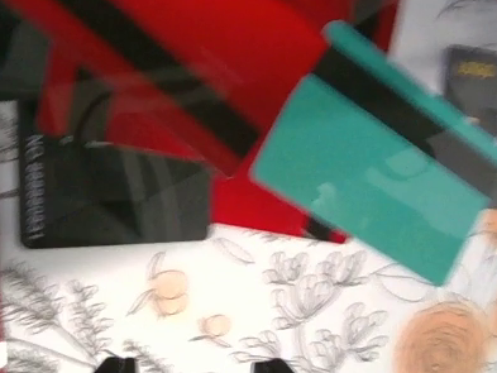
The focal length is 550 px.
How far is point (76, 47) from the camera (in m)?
0.139
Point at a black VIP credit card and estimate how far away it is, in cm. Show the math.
Pixel: (108, 196)
Endpoints: (19, 176), (208, 172)
Span in the image = √((208 − 19)² + (176 − 172)²) = 189 px
True span ≈ 5.1 cm
Depth = focal length × true span / span in the image = 550 × 5.1 / 189 = 14.8 cm
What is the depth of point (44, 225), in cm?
14.3
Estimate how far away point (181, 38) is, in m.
0.148
